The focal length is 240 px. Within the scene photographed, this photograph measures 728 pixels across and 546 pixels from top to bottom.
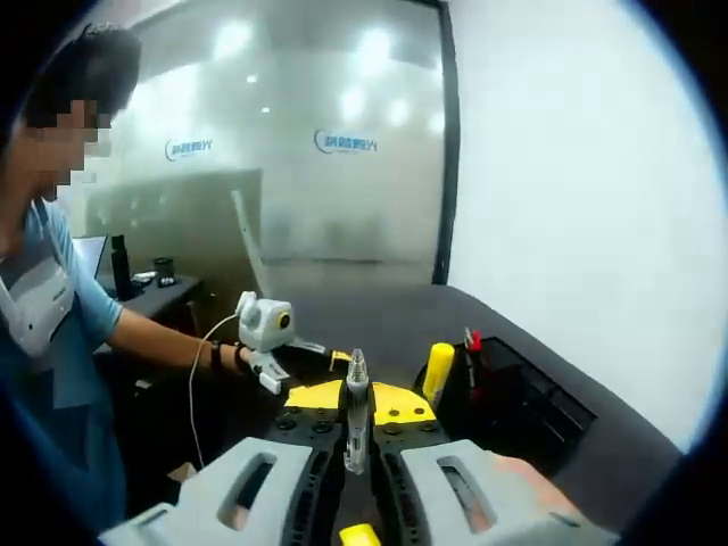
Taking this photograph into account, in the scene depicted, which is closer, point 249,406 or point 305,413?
point 305,413

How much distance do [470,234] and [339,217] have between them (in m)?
0.50

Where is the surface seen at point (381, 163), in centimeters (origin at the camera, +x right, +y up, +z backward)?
(7.7, 41.7, -85.6)

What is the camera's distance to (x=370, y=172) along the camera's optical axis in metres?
0.86

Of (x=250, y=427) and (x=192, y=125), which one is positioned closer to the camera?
(x=250, y=427)

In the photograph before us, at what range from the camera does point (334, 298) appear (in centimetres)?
74.0

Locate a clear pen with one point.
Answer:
[356,410]

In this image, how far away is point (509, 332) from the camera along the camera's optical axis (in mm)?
552

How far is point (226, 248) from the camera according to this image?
0.84 meters

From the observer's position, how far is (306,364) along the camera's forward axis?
356 millimetres

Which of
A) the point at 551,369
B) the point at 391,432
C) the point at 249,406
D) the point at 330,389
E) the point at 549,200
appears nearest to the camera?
the point at 391,432

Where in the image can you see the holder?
(518, 398)

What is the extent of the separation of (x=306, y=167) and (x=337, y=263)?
1.268 ft

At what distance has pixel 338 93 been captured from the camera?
0.75 meters

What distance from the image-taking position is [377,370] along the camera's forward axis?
41.2 centimetres

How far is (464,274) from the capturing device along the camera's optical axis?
2.843ft

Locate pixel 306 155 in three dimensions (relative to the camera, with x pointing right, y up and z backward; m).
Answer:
(-0.203, 0.432, -0.803)

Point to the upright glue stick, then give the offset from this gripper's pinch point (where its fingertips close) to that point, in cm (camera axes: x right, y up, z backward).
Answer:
(437, 372), offset (8.4, -7.2, -14.7)

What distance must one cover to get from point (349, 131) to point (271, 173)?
33.5 centimetres

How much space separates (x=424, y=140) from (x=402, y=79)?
30.4 cm
